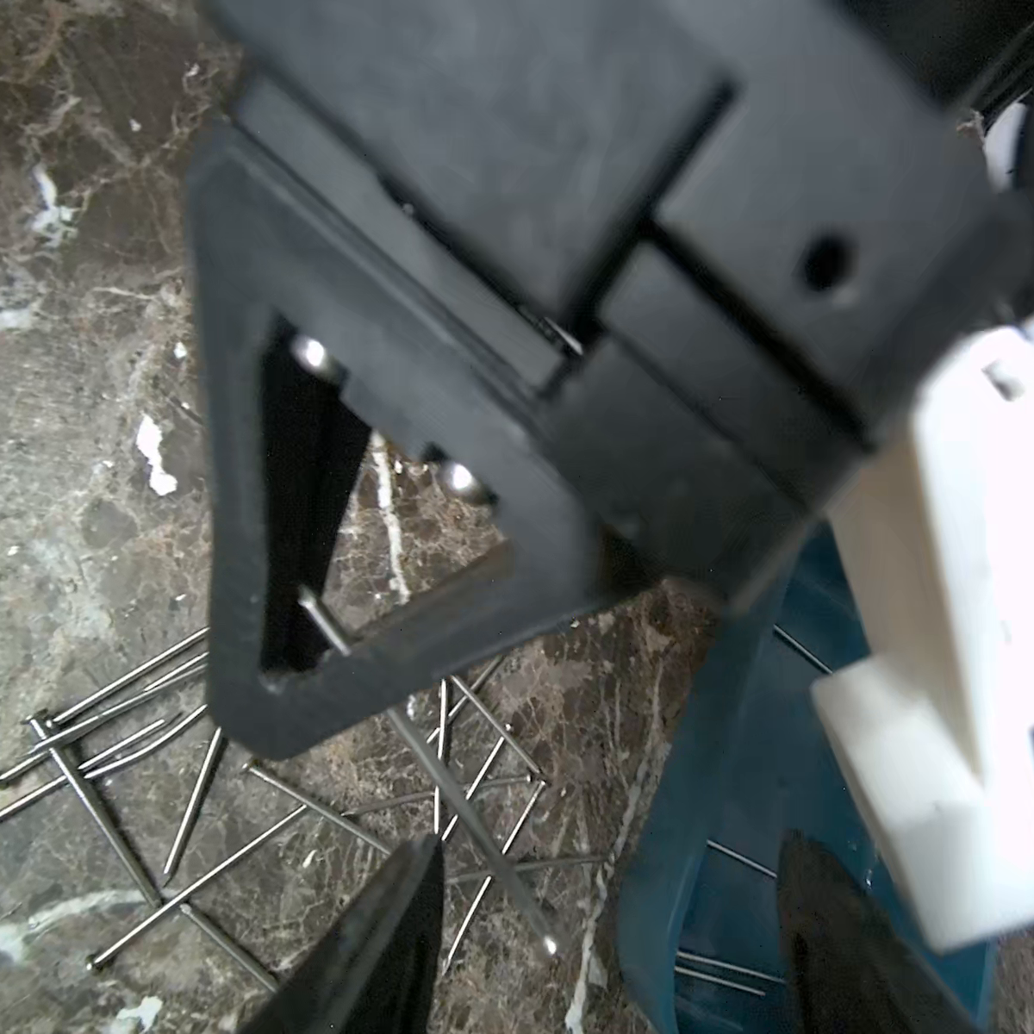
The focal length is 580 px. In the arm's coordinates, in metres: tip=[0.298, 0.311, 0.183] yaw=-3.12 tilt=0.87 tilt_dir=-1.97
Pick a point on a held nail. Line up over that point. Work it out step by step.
Held nail: pixel (493, 850)
Going straight down, the gripper lands at: (433, 782)
Error right in the picture: about 0.026 m
Error up in the picture: about -0.025 m
Picture right, in the arm's axes = (cos(yaw), sin(yaw)) = (cos(-3.12), sin(-3.12)) = (-1.000, -0.022)
Picture up, in the arm's axes = (-sin(yaw), cos(yaw)) = (0.022, -1.000)
Move = error right * picture right + error up * picture up = 0.026 * (-1.000, -0.022) + (-0.025) * (0.022, -1.000) = (-0.027, 0.024) m
Target = tip + move = (0.298, 0.311) + (-0.027, 0.024) = (0.271, 0.335) m
Distance to move = sqrt((-0.027)^2 + 0.024^2) = 0.036 m
Lined up before moving (within 0.02 m)? 0.036 >= 0.02, so no
